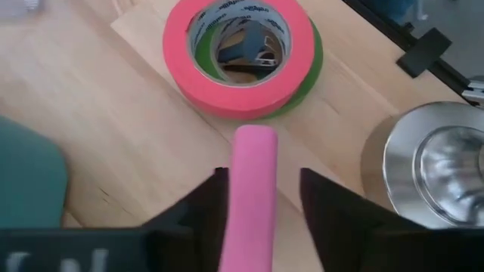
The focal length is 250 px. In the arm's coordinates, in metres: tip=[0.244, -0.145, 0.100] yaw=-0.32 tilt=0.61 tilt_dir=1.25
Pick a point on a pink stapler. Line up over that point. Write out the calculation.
Pink stapler: pixel (249, 188)
Where the gripper would land: (262, 185)
Gap right in the picture ≈ -0.007 m
Gap up in the picture ≈ -0.001 m
Picture right, in the arm's axes = (cos(yaw), sin(yaw)) = (cos(-0.32), sin(-0.32)) = (0.949, -0.315)
Picture up, in the arm's axes = (-sin(yaw), cos(yaw)) = (0.315, 0.949)
Move = gap right · picture right + gap up · picture up = -0.007 · (0.949, -0.315) + (-0.001) · (0.315, 0.949) = (-0.007, 0.001) m
Goal = tip + move = (0.244, -0.145) + (-0.007, 0.001) = (0.237, -0.144) m
Length of the move = √((-0.007)² + 0.001²) = 0.007 m
Lined up before the move (within 0.02 m)? 0.007 < 0.02, so yes
